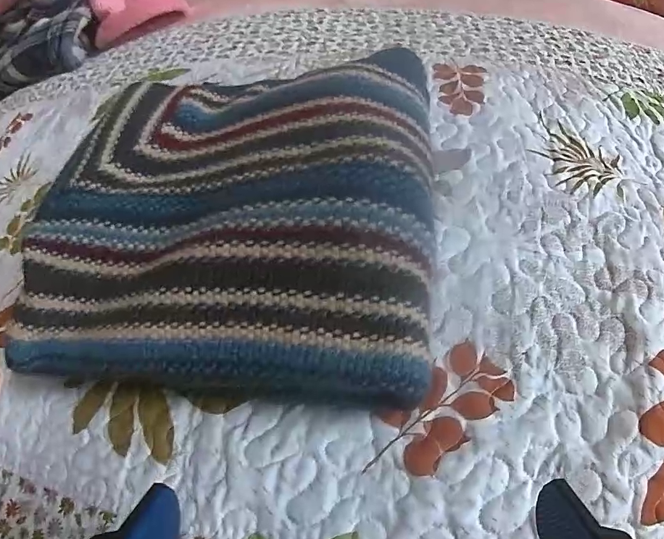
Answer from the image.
Could you check which is nearer to the camera, point [602, 308] or point [574, 458]? Answer: point [574, 458]
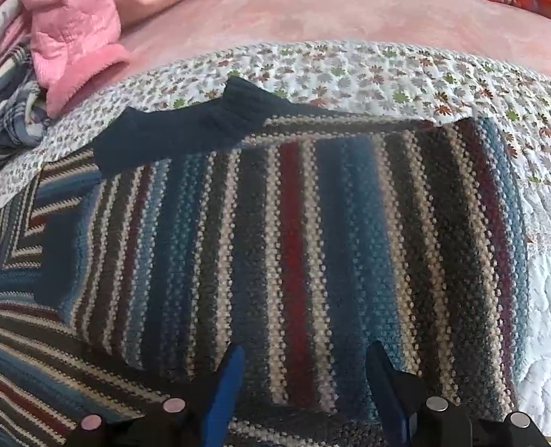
Could you check which is nearer to the camera, point [104, 377] or point [368, 333]? Answer: point [368, 333]
